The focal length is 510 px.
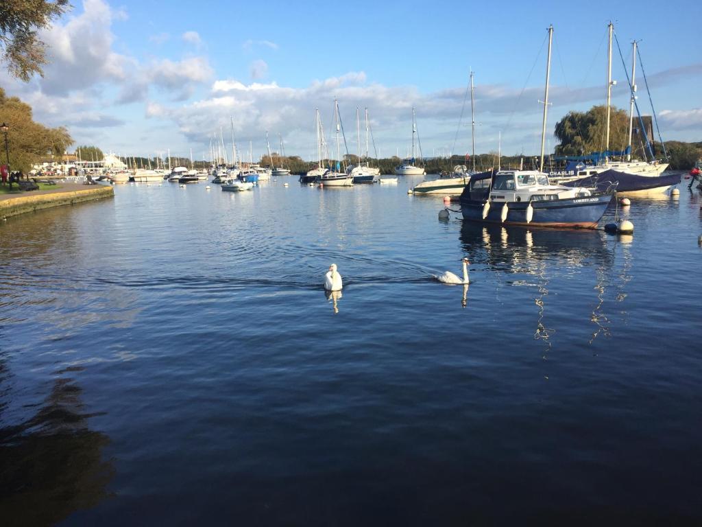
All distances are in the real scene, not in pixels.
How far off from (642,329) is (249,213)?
4324 cm

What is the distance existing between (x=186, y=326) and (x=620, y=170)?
199 feet

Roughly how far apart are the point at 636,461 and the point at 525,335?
222 inches

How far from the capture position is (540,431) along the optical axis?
8.02 m

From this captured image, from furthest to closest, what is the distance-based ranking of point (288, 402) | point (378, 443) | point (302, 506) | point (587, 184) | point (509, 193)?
1. point (587, 184)
2. point (509, 193)
3. point (288, 402)
4. point (378, 443)
5. point (302, 506)

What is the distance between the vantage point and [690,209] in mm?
43438

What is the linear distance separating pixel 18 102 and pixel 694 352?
276 feet

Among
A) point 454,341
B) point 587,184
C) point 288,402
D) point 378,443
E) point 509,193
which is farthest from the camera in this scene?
point 587,184

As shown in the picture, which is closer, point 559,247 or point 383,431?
point 383,431

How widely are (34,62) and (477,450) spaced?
18.7 meters

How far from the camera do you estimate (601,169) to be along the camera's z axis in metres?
59.0

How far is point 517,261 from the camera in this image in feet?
75.5

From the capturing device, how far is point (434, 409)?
28.9ft

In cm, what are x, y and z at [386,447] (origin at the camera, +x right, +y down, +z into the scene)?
(53, 275, 763)

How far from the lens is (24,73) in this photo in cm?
1717

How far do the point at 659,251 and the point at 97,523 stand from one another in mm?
26294

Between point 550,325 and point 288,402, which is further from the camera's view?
point 550,325

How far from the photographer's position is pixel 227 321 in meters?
14.4

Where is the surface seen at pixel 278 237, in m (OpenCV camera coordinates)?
(-4.56, -1.62, 32.03)

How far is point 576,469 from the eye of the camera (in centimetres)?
702

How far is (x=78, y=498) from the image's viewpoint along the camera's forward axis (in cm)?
663

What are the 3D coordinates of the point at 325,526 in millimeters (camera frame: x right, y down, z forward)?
(-304, 3105, 6004)

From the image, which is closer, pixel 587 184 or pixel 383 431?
pixel 383 431
